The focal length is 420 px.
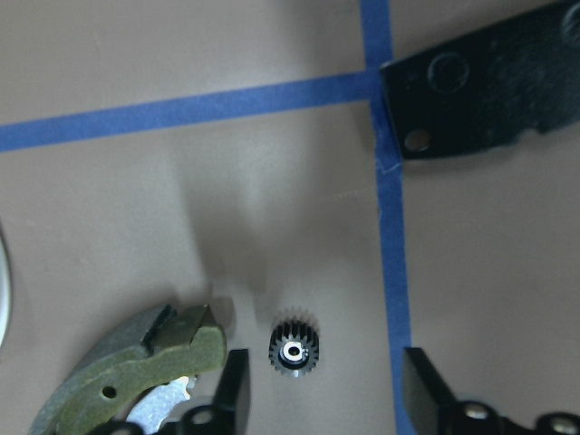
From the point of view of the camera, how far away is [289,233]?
17.4 centimetres

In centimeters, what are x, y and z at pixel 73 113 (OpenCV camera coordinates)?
(-8.4, -4.1, 16.2)

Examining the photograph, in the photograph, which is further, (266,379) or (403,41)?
(266,379)

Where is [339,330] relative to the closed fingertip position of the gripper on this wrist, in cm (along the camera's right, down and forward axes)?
(0.8, -0.8, 2.7)

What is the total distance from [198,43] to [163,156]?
0.044m

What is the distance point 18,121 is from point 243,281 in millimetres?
109

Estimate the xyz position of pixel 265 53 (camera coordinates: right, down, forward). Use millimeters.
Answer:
(-10, -61, 153)

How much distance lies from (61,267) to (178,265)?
0.051 m

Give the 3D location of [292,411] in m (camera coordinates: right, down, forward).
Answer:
(0.000, 0.092, 0.201)

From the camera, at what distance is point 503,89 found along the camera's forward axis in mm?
145

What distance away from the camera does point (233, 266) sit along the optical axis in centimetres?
17.9

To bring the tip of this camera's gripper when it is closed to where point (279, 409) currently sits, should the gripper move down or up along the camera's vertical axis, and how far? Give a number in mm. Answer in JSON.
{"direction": "down", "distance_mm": 33}

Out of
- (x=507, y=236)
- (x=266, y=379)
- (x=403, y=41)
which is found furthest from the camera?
(x=266, y=379)

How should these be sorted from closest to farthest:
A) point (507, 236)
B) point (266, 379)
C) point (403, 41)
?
point (403, 41) → point (507, 236) → point (266, 379)

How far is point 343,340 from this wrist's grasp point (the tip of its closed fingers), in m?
0.030

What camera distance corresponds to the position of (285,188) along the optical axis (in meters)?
0.168

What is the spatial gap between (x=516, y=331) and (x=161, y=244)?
0.519ft

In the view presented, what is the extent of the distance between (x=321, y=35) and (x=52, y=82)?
103 mm

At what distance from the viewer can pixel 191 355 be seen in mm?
169

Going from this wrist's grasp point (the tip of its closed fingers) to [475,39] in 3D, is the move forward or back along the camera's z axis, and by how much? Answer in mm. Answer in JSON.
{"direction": "back", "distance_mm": 20}

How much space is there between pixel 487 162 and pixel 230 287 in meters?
0.116

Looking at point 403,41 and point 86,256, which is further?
point 86,256

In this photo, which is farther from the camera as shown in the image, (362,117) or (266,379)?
(266,379)

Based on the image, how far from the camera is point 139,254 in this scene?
17.9 centimetres

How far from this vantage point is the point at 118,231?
0.576ft

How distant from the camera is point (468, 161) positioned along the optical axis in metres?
0.163

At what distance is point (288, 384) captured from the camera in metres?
0.196
